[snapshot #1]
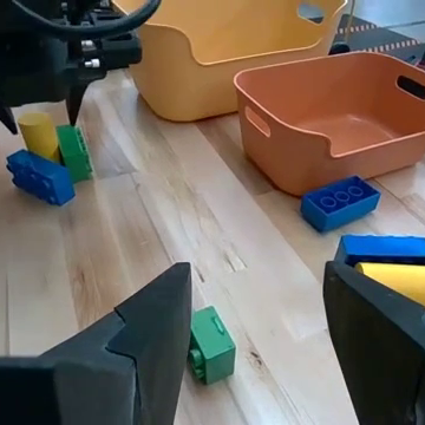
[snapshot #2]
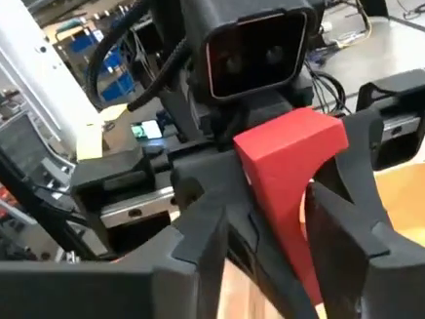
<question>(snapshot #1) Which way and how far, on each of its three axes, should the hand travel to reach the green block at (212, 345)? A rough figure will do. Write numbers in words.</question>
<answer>One centimetre left / nine centimetres down / eight centimetres forward</answer>
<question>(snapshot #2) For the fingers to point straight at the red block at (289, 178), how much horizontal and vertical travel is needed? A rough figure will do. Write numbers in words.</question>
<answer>One centimetre right / one centimetre up</answer>
